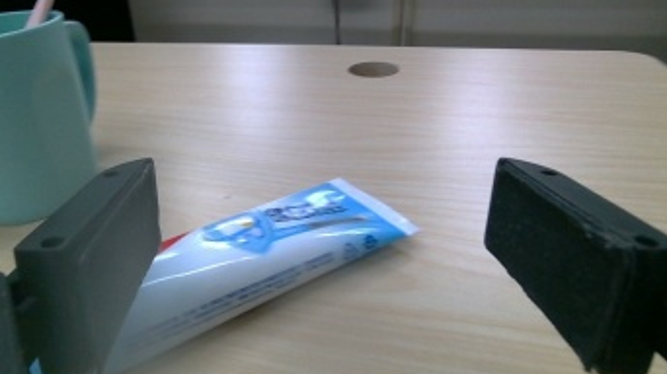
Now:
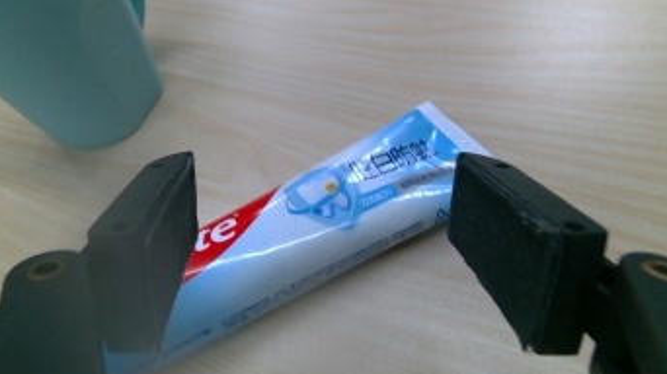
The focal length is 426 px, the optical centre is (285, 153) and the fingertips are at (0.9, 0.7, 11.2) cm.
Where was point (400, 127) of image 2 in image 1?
[314, 192]
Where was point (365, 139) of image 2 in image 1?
[281, 197]
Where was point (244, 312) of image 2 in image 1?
[149, 332]
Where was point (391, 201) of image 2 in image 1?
[302, 234]
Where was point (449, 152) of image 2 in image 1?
[356, 209]
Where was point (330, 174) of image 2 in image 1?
[247, 216]
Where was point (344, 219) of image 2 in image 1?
[258, 245]
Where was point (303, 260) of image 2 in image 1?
[217, 279]
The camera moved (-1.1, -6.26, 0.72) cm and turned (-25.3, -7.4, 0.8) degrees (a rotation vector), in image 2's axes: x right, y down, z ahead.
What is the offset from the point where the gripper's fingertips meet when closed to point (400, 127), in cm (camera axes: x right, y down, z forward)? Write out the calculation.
In image 1: (314, 192)
Lens distortion: small
Corrected for the turn = (314, 192) rotated by (25.3, 7.4, -0.8) degrees = (374, -5)
Disparity in y = -5 − 127 = -132 px
Pixels from centre = -5 − 153 = -158 px
Depth = (focal length × move down − pixels from centre × move ahead) ÷ disparity = (426 × (-6.26) − (-158) × 0.72) ÷ (-132) = (-2666.76 − (-113.76)) ÷ (-132) = -2553 ÷ (-132) = 19.3 cm
Right of the camera = (x − centre x) × depth ÷ focal length = (400 − 285) × 19.3 ÷ 426 = 5.2 cm
Down from the camera = (y − centre y) × depth ÷ focal length = (127 − 153) × 19.3 ÷ 426 = -1.2 cm
Offset = (right, down, depth) − fingertips = (5.2, -1.2, 19.3) − (0.9, 0.7, 11.2) = (4.3, -1.9, 8.1) cm
Would closing now pinch that exact spot? no
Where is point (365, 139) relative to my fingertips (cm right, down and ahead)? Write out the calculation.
In image 1: (281, 197)
Lens distortion: small
Corrected for the turn = (281, 197) rotated by (25.3, 7.4, -0.8) degrees = (338, 2)
Disparity in y = 2 − 139 = -137 px
Pixels from centre = 2 − 153 = -151 px
Depth = (focal length × move down − pixels from centre × move ahead) ÷ disparity = (426 × (-6.26) − (-151) × 0.72) ÷ (-137) = (-2666.76 − (-108.72)) ÷ (-137) = -2558.04 ÷ (-137) = 18.7 cm
Right of the camera = (x − centre x) × depth ÷ focal length = (365 − 285) × 18.7 ÷ 426 = 3.5 cm
Down from the camera = (y − centre y) × depth ÷ focal length = (139 − 153) × 18.7 ÷ 426 = -0.6 cm
Offset = (right, down, depth) − fingertips = (3.5, -0.6, 18.7) − (0.9, 0.7, 11.2) = (2.6, -1.3, 7.5) cm
Would closing now pinch that exact spot? no
